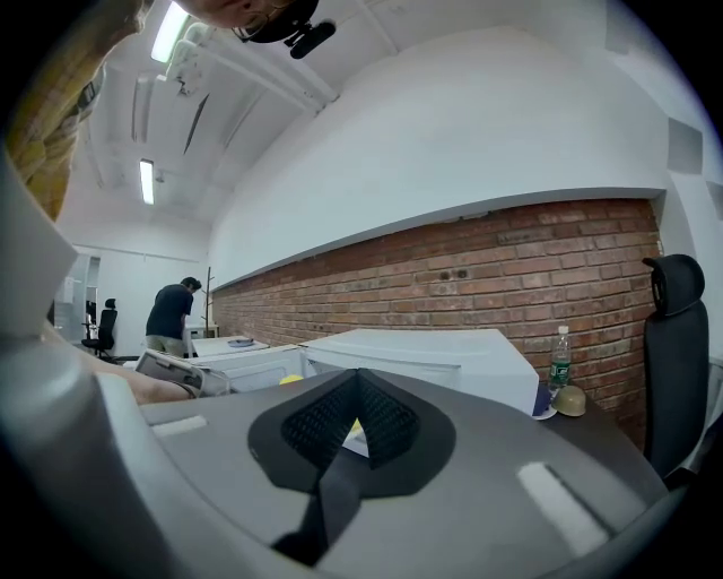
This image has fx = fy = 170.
How much more distant from the viewpoint is pixel (313, 274) than pixel (409, 202)?
Answer:
around 49.5 cm
If I'm looking through this camera, how far away is pixel (486, 362)?
Answer:
around 19.0 cm
does the camera sit more than 530 cm from pixel (221, 334)
Answer:
nope
